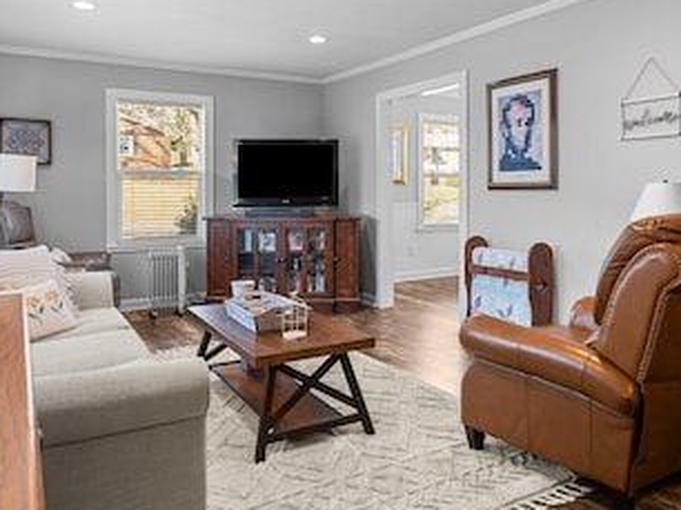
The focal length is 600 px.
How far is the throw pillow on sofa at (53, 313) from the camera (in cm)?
277.3
